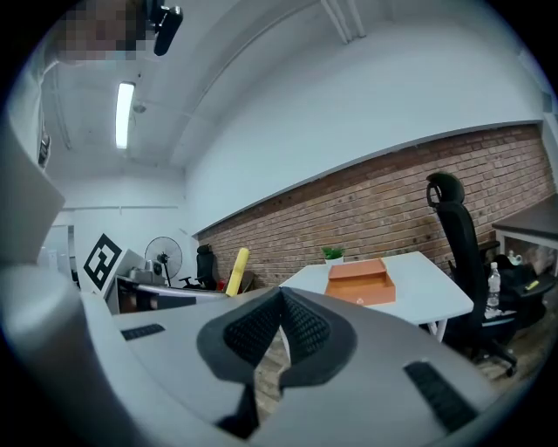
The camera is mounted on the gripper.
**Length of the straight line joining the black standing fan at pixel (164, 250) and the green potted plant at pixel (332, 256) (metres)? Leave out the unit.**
2.840

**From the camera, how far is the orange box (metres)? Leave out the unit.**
0.469

